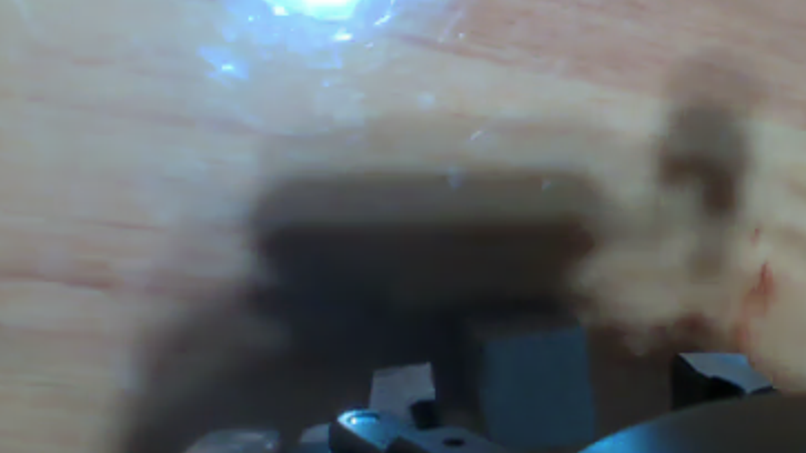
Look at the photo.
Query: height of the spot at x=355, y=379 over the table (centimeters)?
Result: 0.0 centimetres.
